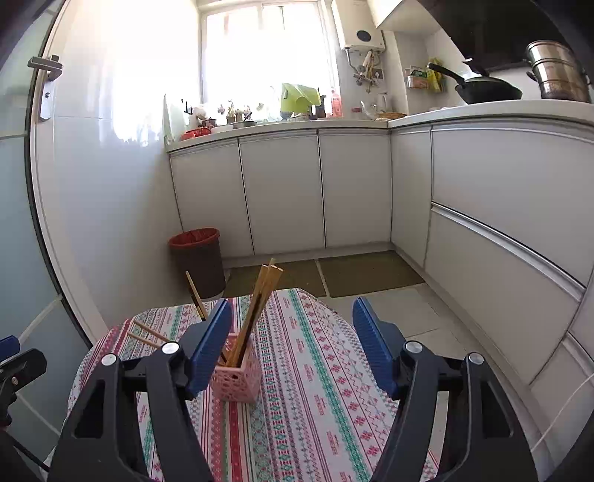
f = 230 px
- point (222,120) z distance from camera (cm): 149.8
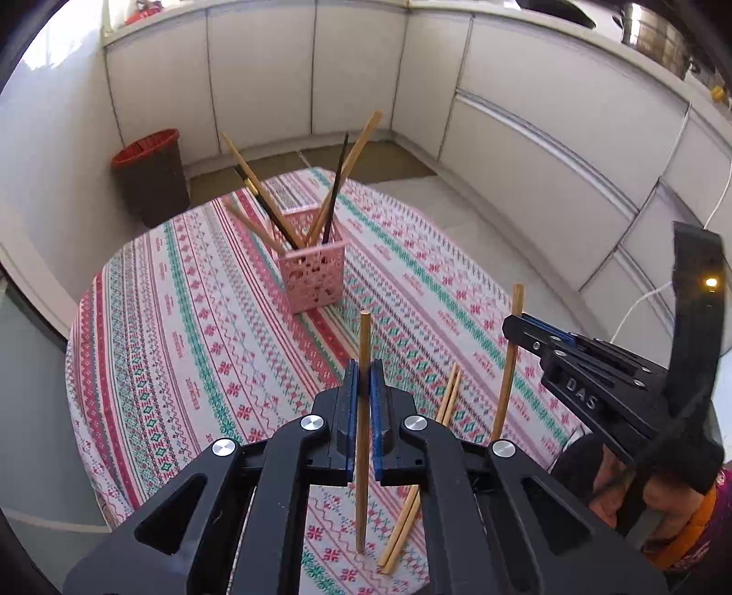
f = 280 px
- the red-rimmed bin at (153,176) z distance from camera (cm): 64.0
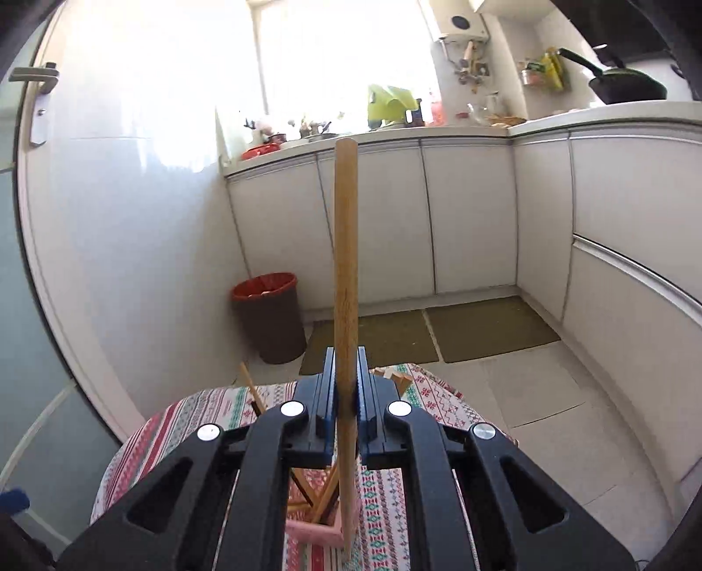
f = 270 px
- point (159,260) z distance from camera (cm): 61.0
